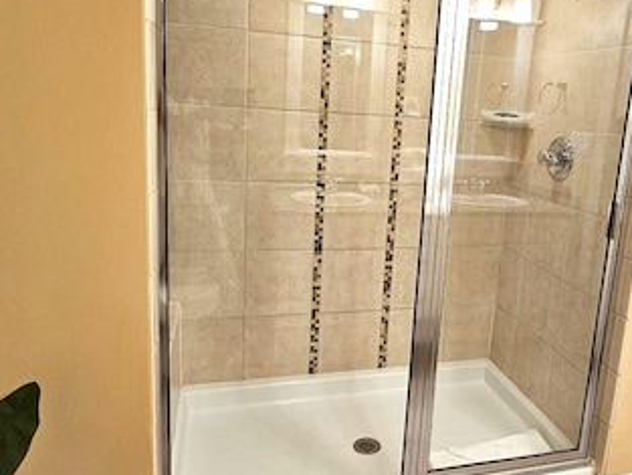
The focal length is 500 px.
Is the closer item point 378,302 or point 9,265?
point 9,265

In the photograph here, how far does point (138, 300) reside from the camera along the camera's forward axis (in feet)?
4.35

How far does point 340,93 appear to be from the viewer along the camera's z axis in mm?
2079

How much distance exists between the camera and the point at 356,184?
2.22 meters

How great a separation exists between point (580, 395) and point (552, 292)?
16.0 inches

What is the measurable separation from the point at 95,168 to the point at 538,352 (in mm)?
1824

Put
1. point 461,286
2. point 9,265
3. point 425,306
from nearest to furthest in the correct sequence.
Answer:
1. point 9,265
2. point 425,306
3. point 461,286

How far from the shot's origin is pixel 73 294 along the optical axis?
131cm

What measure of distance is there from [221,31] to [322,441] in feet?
5.46

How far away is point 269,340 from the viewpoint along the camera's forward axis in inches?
93.8

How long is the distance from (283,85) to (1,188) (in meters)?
1.11

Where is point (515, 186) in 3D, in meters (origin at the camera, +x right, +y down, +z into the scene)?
(0.89, -0.23, 2.08)

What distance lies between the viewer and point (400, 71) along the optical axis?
2070 mm

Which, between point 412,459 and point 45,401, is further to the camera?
point 412,459

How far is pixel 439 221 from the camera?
5.11 ft

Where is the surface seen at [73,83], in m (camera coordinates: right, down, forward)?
(-0.52, -0.35, 1.18)

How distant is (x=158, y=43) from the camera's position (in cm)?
129

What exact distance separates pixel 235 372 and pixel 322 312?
0.46 meters

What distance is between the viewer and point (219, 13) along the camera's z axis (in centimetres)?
190

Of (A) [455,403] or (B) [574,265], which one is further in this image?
(A) [455,403]

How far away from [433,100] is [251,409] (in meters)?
1.61

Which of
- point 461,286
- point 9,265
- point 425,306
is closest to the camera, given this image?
point 9,265

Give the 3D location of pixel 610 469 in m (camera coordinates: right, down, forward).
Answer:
(1.07, 0.83, 1.74)
